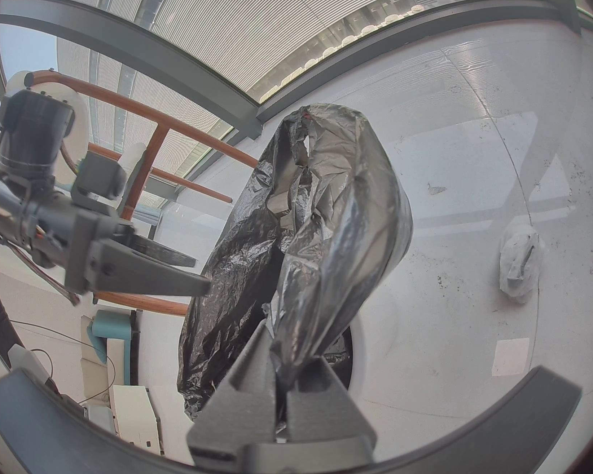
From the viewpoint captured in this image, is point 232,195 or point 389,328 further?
point 232,195

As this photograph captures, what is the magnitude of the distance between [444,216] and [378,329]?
0.23 metres

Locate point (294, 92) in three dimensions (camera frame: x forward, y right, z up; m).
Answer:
(0.590, -0.001, 0.544)

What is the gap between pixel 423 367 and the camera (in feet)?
0.81

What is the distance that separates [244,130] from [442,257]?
795 mm

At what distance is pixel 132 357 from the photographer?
1736 mm

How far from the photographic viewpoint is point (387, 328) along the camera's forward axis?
1.001 feet

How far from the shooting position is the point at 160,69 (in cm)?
38.8

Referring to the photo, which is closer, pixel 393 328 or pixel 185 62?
pixel 393 328

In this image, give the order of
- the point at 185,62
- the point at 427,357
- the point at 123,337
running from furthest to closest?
1. the point at 123,337
2. the point at 185,62
3. the point at 427,357

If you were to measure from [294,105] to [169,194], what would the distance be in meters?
1.66

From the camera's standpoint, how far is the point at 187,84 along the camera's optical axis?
1.543ft

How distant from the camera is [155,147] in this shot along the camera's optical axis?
323mm

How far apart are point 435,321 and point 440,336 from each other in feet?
0.09

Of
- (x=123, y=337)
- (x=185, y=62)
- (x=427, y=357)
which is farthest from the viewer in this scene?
(x=123, y=337)

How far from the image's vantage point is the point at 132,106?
9.77 inches

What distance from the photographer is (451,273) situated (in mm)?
258

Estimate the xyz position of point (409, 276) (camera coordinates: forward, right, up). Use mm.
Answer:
(303, 200, -71)

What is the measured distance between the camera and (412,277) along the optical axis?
299 mm

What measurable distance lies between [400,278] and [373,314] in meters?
0.08

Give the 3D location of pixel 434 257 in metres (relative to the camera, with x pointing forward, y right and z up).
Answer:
(0.282, 0.238, -0.038)

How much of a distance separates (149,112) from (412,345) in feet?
2.22

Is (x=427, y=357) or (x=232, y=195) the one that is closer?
(x=427, y=357)
